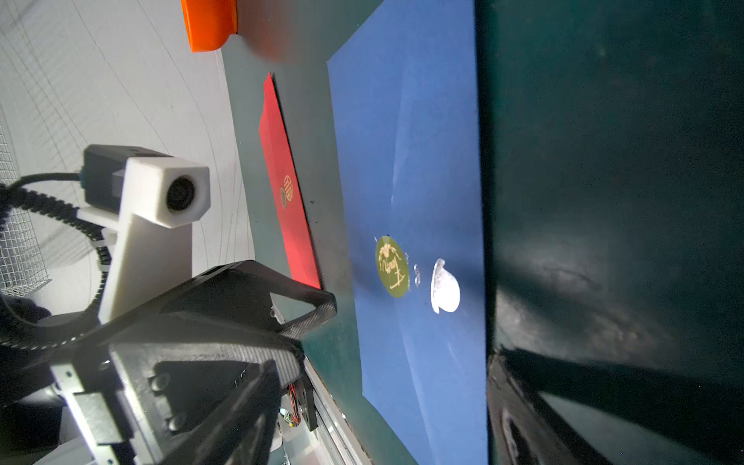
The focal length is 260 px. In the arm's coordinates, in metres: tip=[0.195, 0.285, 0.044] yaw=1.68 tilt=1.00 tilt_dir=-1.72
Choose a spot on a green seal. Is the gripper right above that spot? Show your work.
Green seal: at (393, 273)
Going straight down, the gripper lands at: (444, 342)
Error right in the picture ~ -0.036 m
Error up in the picture ~ 0.018 m
Picture right, in the arm's axes = (cos(yaw), sin(yaw)) = (cos(1.68), sin(1.68)) = (-0.109, 0.994)
Picture up, in the arm's axes = (-sin(yaw), cos(yaw)) = (-0.994, -0.109)
Move = error right * picture right + error up * picture up = -0.036 * (-0.109, 0.994) + 0.018 * (-0.994, -0.109) = (-0.014, -0.038) m
Target = tip + move = (0.195, 0.285) + (-0.014, -0.038) = (0.181, 0.247) m
Distance to move = sqrt((-0.014)**2 + (-0.038)**2) = 0.040 m
Lined up (within 0.02 m)? 0.040 >= 0.02, so no
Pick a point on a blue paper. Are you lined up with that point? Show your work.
Blue paper: at (401, 71)
Going straight down, the gripper lands at: (444, 342)
Error right in the picture ~ -0.030 m
Error up in the picture ~ 0.105 m
Picture right, in the arm's axes = (cos(yaw), sin(yaw)) = (cos(1.68), sin(1.68)) = (-0.109, 0.994)
Picture up, in the arm's axes = (-sin(yaw), cos(yaw)) = (-0.994, -0.109)
Move = error right * picture right + error up * picture up = -0.030 * (-0.109, 0.994) + 0.105 * (-0.994, -0.109) = (-0.101, -0.041) m
Target = tip + move = (0.195, 0.285) + (-0.101, -0.041) = (0.094, 0.244) m
Distance to move = sqrt((-0.101)**2 + (-0.041)**2) = 0.109 m
Lined up (within 0.02 m)? 0.109 >= 0.02, so no
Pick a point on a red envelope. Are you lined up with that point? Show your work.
Red envelope: at (280, 167)
Going straight down, the gripper lands at: (444, 342)
Error right in the picture ~ -0.239 m
Error up in the picture ~ 0.062 m
Picture right, in the arm's axes = (cos(yaw), sin(yaw)) = (cos(1.68), sin(1.68)) = (-0.109, 0.994)
Picture up, in the arm's axes = (-sin(yaw), cos(yaw)) = (-0.994, -0.109)
Move = error right * picture right + error up * picture up = -0.239 * (-0.109, 0.994) + 0.062 * (-0.994, -0.109) = (-0.036, -0.244) m
Target = tip + move = (0.195, 0.285) + (-0.036, -0.244) = (0.159, 0.041) m
Distance to move = sqrt((-0.036)**2 + (-0.244)**2) = 0.247 m
Lined up (within 0.02 m)? 0.247 >= 0.02, so no
